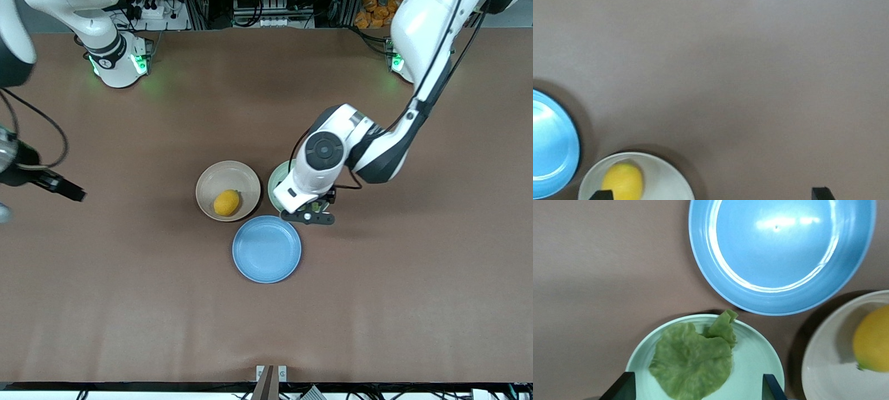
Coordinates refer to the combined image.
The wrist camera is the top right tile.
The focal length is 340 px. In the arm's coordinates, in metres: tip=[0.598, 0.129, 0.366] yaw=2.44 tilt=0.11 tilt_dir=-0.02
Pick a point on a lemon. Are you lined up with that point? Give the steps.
Lemon: at (622, 187)
Spot straight below the gripper: (747, 66)
Error right in the picture ≈ -0.188 m
Error up in the picture ≈ -0.177 m
Picture right, in the arm's axes = (cos(yaw), sin(yaw)) = (cos(2.44), sin(2.44)) = (-0.764, 0.645)
Picture up, in the arm's axes = (-sin(yaw), cos(yaw)) = (-0.645, -0.764)
Move = error right × picture right + error up × picture up = -0.188 × (-0.764, 0.645) + (-0.177) × (-0.645, -0.764) = (0.258, 0.014) m
New position = tip + move = (0.598, 0.129) + (0.258, 0.014) = (0.856, 0.143) m
Distance to move = √(0.258² + 0.014²) = 0.258 m
Lined up (within 0.02 m)? 0.258 ≥ 0.02, so no
